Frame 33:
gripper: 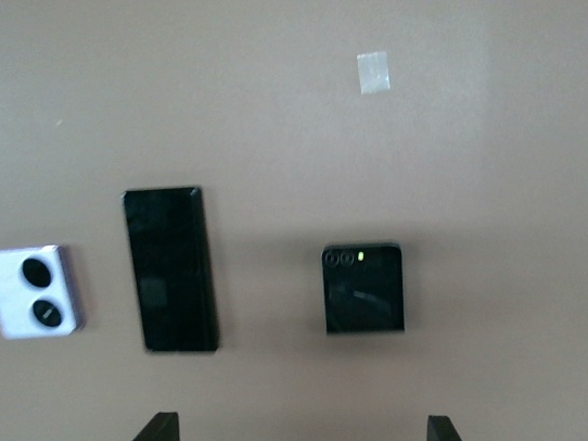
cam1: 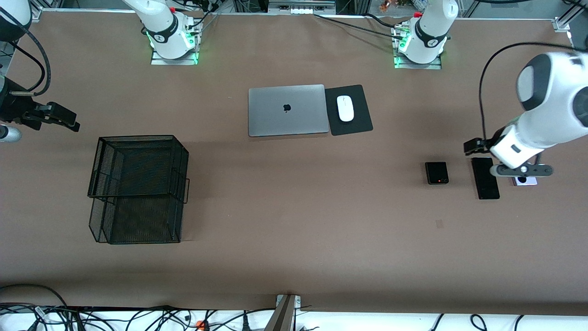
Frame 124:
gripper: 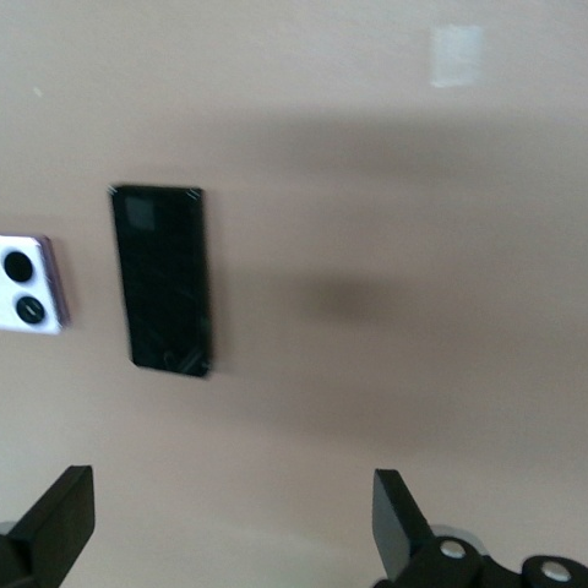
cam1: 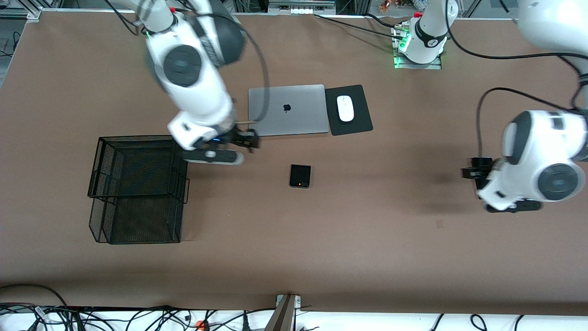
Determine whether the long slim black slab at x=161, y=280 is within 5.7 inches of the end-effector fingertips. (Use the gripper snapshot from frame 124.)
No.
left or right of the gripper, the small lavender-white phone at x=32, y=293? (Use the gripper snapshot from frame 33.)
left
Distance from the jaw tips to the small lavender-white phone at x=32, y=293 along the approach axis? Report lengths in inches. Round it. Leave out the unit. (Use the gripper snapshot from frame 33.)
9
